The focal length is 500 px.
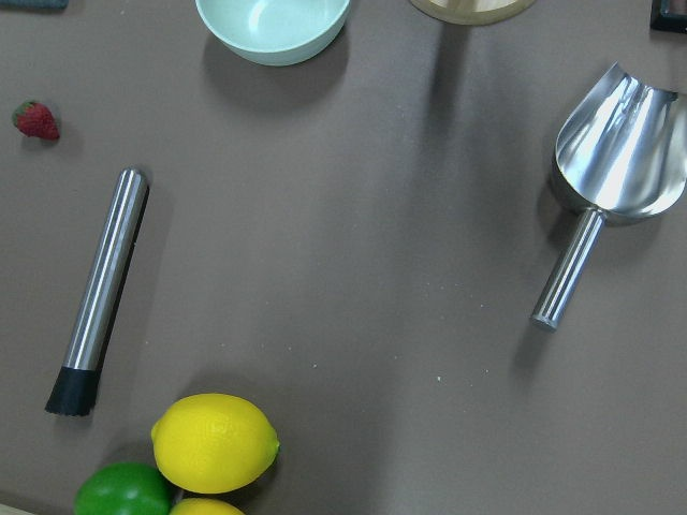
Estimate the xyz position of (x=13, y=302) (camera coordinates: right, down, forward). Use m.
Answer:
(-0.287, 0.040, 0.428)

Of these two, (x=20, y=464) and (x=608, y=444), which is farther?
(x=20, y=464)

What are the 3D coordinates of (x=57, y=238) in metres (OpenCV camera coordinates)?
(-0.253, -0.015, 0.436)

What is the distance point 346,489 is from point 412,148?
0.278m

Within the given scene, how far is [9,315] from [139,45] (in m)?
0.272

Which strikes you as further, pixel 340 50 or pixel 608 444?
pixel 340 50

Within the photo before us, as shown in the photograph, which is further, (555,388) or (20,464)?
(20,464)

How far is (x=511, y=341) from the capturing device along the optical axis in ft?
1.257

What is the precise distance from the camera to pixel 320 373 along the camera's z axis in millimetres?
392

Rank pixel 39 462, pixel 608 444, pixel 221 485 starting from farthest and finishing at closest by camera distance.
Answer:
1. pixel 39 462
2. pixel 608 444
3. pixel 221 485

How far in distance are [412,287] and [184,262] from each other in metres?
0.193

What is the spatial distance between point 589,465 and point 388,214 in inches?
9.49

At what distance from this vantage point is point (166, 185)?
43.7cm

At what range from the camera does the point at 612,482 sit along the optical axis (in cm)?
35.7

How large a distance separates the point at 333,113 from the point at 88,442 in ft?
1.116

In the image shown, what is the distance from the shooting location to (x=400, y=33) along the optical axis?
44.7cm

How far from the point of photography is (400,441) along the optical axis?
0.376 meters

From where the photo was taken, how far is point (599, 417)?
366 millimetres

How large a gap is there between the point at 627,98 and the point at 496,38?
121 mm

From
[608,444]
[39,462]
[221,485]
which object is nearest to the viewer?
[221,485]

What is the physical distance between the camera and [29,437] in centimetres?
40.3

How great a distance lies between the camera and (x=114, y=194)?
421mm

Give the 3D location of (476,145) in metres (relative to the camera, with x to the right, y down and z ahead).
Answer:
(0.111, -0.093, 0.418)
